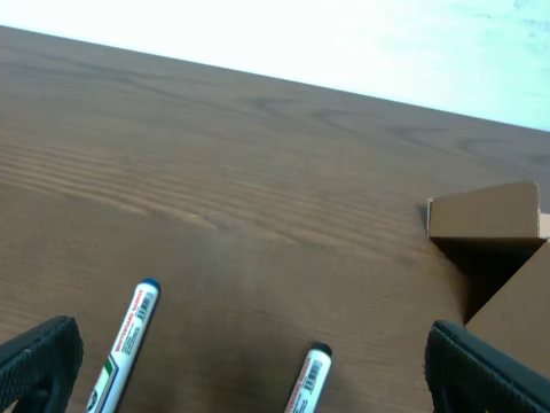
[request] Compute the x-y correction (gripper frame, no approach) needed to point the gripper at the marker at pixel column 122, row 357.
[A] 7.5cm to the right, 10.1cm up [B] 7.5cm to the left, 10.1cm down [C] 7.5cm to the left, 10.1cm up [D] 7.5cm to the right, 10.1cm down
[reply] [B] 7.5cm to the left, 10.1cm down
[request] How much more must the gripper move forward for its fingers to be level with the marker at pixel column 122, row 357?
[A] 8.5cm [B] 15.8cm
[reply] [A] 8.5cm
